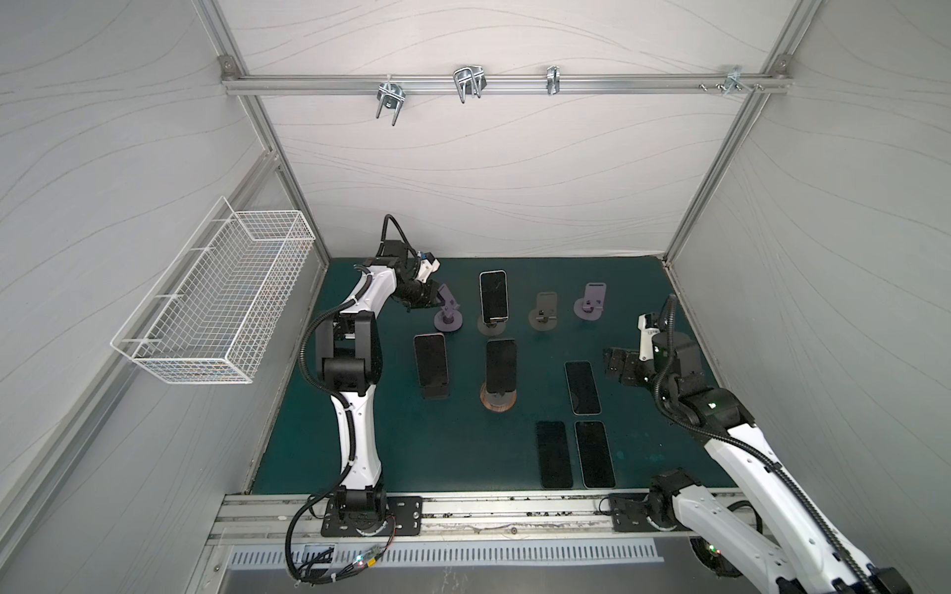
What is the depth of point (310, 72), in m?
0.821
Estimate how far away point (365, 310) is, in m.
0.615
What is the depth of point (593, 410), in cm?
88.9
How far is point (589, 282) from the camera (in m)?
1.026
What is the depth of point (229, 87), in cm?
79.9
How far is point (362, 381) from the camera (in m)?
0.591
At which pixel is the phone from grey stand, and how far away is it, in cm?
(593, 444), 84.2 cm
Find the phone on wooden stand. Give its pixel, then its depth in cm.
(501, 353), 82.5 cm
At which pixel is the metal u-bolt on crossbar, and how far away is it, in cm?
(468, 80), 79.4 cm
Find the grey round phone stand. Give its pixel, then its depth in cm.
(543, 317), 104.1 cm
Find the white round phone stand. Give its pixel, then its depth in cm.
(494, 327), 106.5 cm
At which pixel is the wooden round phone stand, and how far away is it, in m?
(497, 402), 0.911 m
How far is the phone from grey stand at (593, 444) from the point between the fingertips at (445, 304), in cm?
51.0
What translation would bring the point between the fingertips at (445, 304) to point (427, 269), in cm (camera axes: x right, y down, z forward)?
-4.2, -9.3, -4.9
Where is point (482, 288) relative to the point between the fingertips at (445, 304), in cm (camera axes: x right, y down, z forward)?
10.3, -4.4, -2.2
